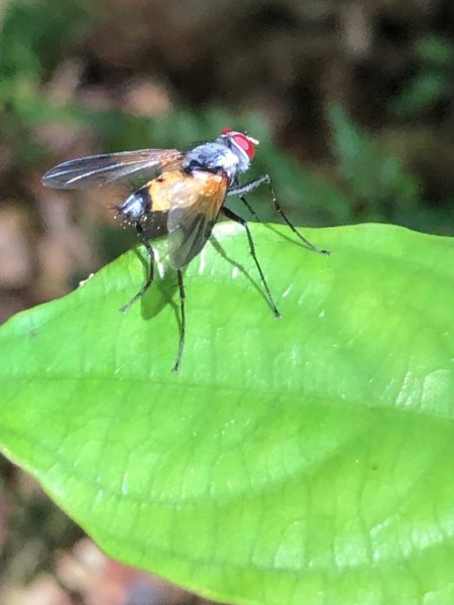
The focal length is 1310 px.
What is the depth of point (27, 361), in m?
0.058
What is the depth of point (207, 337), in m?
0.059
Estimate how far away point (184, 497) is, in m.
0.055
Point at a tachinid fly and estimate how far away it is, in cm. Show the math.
Position in the image: (178, 199)
Opposite edges: (48, 170), (327, 251)
Apparent span = sqrt((327 - 48)^2 + (251 - 170)^2) = 291 px
Actual span ≈ 1.6 cm
Depth = focal length * actual span / apparent span = 1310 * 1.6 / 291 = 7.2 cm
